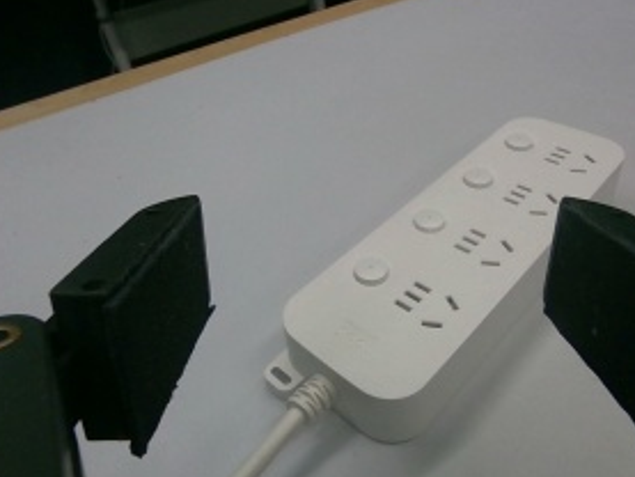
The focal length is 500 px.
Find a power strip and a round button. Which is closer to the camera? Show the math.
Power strip: at (395, 322), depth ~ 19.1 cm
Round button: at (370, 267), depth ~ 21.2 cm
Compare the depths: 19.1 < 21.2
Closer: power strip
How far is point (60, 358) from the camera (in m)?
0.073
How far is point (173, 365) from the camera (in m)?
0.091
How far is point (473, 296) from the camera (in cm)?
19.7
